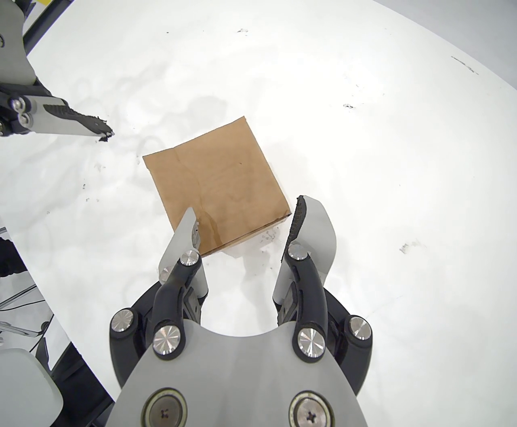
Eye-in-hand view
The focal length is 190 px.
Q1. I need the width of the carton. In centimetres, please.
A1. It's about 7.4 cm across.

